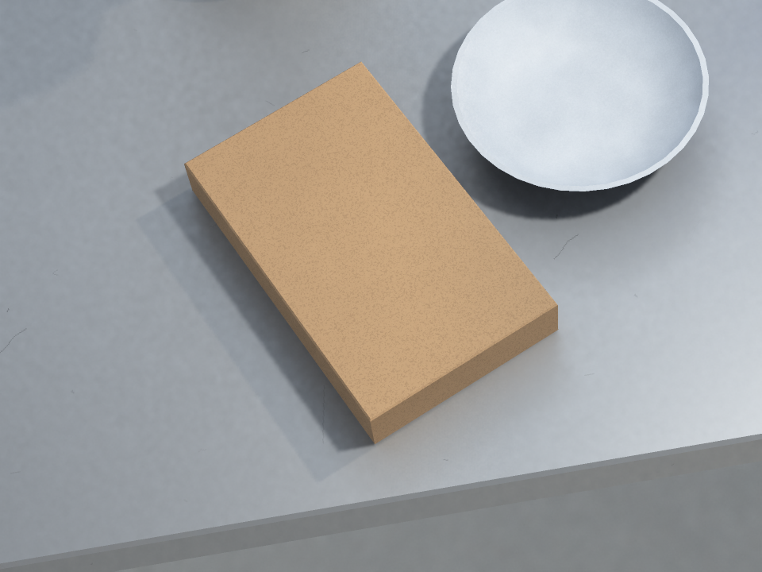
**Question:** Distance between the box at (371, 250) and pixel (594, 145) please
**Answer:** 0.135m

**Question:** distance from camera to the bowl at (579, 90)?
**Answer:** 1.041m

**Question:** From where this photo was taken, how far away is the box at (371, 250)?
**Answer:** 0.978m

